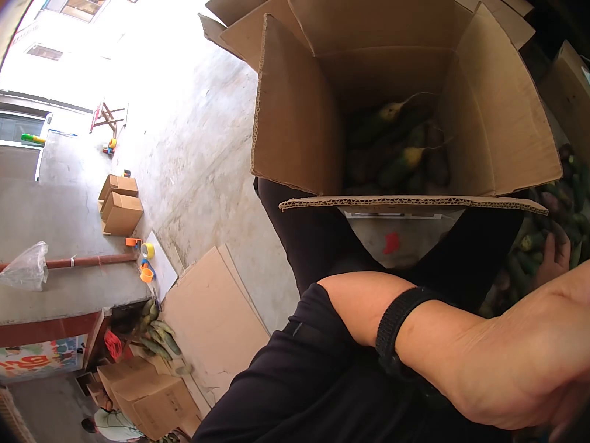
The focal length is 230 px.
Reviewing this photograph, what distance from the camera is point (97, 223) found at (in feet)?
3.886

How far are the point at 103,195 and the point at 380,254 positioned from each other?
177.2cm

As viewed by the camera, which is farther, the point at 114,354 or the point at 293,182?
the point at 114,354

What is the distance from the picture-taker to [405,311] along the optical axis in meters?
0.123

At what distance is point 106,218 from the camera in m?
1.166

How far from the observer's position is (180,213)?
1145 millimetres

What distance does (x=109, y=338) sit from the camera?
1.176 m

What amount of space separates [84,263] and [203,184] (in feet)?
3.159

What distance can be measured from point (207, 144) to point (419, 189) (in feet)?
3.248

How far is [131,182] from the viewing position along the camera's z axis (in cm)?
137.3

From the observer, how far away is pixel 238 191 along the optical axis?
0.965 meters

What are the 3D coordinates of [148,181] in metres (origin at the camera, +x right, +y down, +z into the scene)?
(-1.011, -0.274, 1.317)

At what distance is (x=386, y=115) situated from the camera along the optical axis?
20.35 inches

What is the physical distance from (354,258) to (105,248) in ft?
5.249

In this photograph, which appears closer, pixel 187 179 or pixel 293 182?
pixel 293 182

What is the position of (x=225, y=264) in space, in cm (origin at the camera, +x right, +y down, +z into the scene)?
(-31.7, 19.9, 99.8)

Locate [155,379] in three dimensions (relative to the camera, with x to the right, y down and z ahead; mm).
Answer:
(-1183, 1368, 1325)

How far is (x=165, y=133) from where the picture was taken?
1265 millimetres

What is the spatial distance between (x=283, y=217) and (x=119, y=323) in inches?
91.67

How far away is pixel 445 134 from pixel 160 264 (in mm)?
1529
